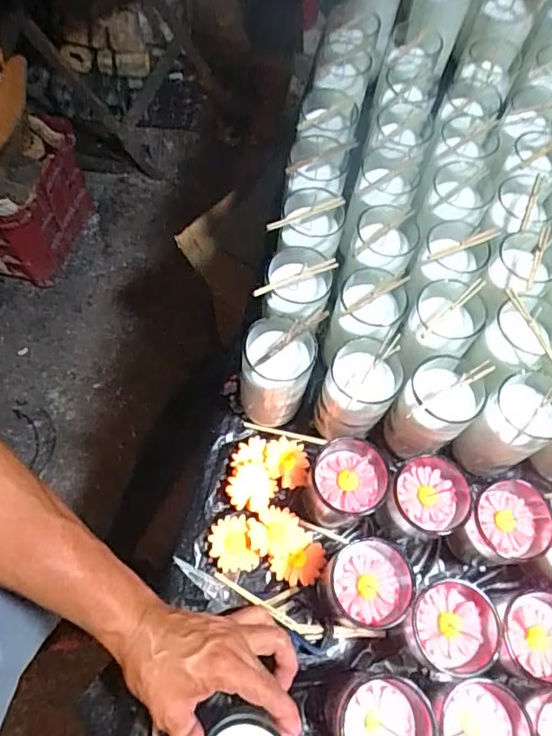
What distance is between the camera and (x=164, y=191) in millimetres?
1647

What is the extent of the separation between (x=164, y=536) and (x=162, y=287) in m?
0.665

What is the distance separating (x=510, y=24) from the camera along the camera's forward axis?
0.755 meters

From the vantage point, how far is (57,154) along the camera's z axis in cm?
132.5

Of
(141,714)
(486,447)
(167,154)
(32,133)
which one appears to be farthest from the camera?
(167,154)

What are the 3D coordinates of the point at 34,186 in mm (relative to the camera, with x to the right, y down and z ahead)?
(-565, -425, 1265)

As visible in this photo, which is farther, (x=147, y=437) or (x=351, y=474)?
(x=147, y=437)

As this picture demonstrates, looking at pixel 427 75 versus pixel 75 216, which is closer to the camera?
pixel 427 75

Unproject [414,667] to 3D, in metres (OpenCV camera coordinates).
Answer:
(0.127, 0.275, 0.496)

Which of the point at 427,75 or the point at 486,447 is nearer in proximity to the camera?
the point at 486,447

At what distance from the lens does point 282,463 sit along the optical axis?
546 millimetres

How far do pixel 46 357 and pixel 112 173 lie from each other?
0.572 metres

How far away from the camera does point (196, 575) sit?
0.519m

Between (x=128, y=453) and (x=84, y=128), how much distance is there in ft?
3.181

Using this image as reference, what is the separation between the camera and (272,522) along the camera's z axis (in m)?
0.532

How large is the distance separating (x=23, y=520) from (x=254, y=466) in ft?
0.737

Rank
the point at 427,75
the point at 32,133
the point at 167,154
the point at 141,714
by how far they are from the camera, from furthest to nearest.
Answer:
the point at 167,154, the point at 32,133, the point at 427,75, the point at 141,714

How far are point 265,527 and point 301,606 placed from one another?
3.13 inches

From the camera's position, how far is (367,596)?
1.499 ft

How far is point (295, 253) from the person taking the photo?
0.545 metres

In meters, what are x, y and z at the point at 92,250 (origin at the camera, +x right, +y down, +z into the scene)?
(-0.500, -0.320, 1.473)

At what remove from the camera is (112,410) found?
4.326 feet

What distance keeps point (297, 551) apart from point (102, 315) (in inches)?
41.75
